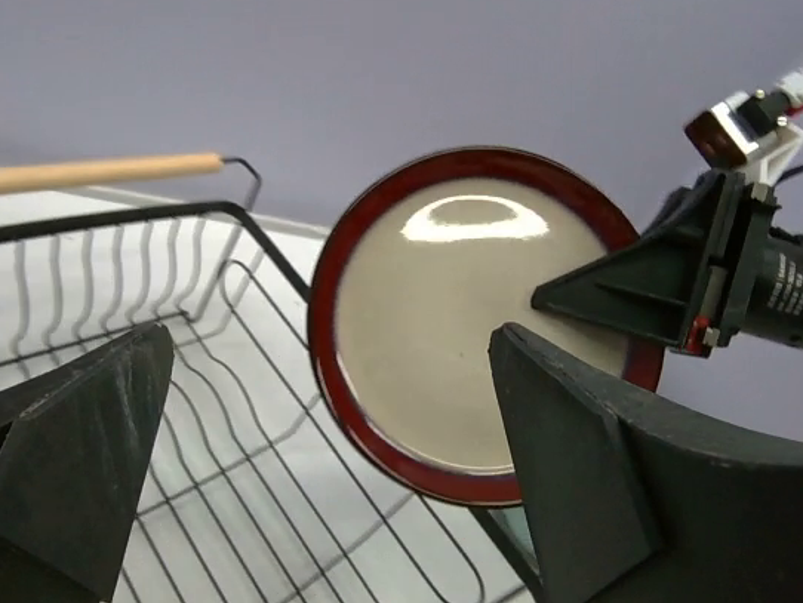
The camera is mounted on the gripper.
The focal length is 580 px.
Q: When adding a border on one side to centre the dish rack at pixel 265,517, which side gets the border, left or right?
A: left
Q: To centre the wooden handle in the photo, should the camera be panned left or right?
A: left
